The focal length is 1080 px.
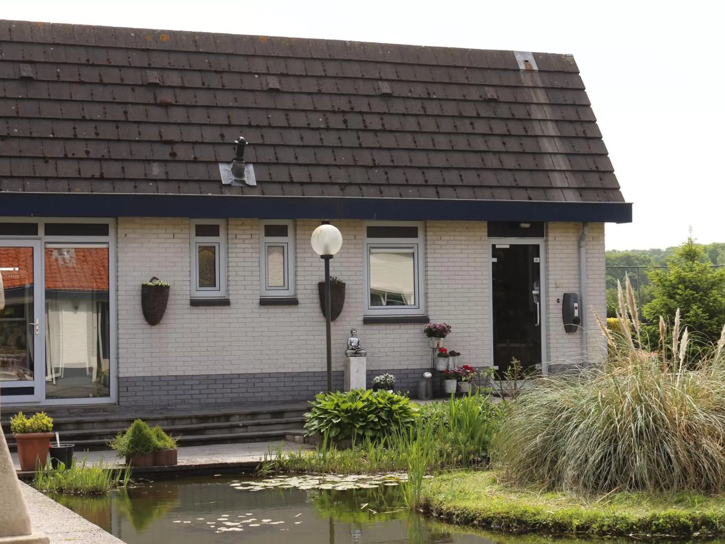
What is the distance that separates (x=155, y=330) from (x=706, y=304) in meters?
10.0

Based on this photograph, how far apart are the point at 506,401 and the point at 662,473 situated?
2921 mm

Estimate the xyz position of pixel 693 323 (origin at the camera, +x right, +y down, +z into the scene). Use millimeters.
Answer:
(5901, 908, 19260)

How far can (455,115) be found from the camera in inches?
681

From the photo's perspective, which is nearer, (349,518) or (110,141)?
(349,518)

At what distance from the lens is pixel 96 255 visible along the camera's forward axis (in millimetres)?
15115

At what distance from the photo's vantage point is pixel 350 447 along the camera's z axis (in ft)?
40.2

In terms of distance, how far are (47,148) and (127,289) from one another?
2222mm

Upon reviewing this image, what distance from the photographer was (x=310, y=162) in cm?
1602

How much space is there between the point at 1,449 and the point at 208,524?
10.2 feet

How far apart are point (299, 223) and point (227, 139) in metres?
1.61

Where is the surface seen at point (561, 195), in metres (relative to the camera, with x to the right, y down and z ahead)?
(3.09, -1.19, 16.85)

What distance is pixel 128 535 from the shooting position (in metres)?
8.50

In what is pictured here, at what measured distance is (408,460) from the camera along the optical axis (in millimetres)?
10116

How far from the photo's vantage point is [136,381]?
1506 centimetres

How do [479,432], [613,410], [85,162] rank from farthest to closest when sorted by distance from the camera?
[85,162]
[479,432]
[613,410]

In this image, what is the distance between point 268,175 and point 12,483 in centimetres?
988

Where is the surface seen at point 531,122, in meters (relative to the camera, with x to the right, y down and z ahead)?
(2.76, -2.43, 17.63)

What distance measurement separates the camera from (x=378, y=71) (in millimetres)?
17452

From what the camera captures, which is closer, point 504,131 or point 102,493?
point 102,493

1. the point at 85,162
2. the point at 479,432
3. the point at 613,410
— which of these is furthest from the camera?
the point at 85,162

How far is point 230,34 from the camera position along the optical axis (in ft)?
56.1

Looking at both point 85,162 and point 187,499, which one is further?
point 85,162
